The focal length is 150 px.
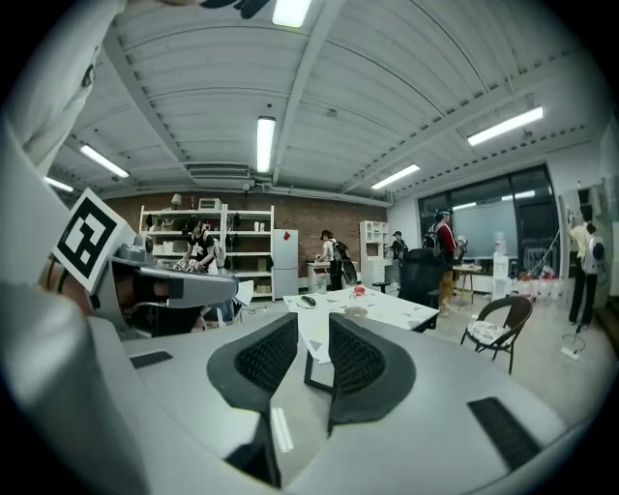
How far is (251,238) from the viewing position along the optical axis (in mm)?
3291

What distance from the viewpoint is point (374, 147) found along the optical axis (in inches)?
86.79

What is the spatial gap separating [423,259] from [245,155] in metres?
3.255

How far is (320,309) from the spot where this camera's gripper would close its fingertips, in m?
0.771

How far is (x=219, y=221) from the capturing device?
9.827ft

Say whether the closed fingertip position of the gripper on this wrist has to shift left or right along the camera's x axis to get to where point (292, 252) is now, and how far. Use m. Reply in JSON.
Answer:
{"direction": "left", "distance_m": 0.396}

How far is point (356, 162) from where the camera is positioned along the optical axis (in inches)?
108.91

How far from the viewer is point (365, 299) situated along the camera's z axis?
0.941 m

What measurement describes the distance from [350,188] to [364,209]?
1075mm

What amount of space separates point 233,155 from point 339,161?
2.105 metres

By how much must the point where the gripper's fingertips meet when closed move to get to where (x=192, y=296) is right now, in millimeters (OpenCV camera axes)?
(-109, 0, 9)

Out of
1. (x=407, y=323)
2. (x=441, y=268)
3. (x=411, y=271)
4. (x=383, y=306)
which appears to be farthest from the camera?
(x=411, y=271)

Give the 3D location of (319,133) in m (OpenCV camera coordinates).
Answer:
(0.121, -1.683, 1.973)

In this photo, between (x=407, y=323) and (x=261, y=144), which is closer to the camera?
(x=407, y=323)

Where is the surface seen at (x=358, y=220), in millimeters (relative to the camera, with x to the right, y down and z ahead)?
(1397, -645, 4271)

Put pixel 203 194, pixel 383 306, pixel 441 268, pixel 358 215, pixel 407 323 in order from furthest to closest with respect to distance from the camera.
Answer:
1. pixel 358 215
2. pixel 203 194
3. pixel 441 268
4. pixel 383 306
5. pixel 407 323

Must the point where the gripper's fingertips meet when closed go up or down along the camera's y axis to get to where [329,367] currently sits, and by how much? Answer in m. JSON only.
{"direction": "down", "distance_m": 1.183}

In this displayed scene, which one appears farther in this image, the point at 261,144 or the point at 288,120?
the point at 261,144

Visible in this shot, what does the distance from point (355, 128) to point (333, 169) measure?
130.4 cm

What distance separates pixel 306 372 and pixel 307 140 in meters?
2.920

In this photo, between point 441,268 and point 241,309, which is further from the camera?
point 241,309

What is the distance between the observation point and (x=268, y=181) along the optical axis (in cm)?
316.0

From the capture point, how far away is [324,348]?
0.450 metres

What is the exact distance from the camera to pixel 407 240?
3.897 meters

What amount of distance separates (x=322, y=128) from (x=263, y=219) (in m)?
2.348

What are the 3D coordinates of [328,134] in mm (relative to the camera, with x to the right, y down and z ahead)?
(258, -1684, 1992)

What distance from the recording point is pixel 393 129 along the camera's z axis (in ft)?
5.593
